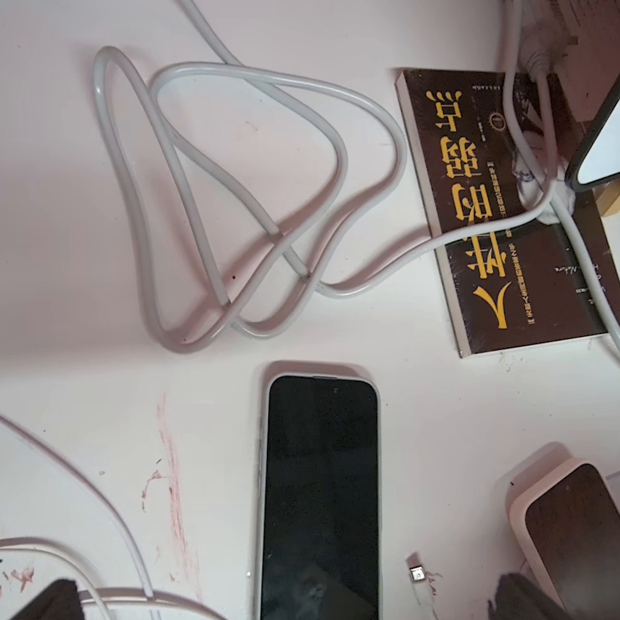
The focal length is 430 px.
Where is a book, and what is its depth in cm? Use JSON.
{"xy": [518, 298], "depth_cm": 30.4}
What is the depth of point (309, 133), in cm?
30.8
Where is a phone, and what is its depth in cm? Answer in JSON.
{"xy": [319, 459], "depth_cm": 25.4}
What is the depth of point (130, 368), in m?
0.25
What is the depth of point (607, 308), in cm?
31.1
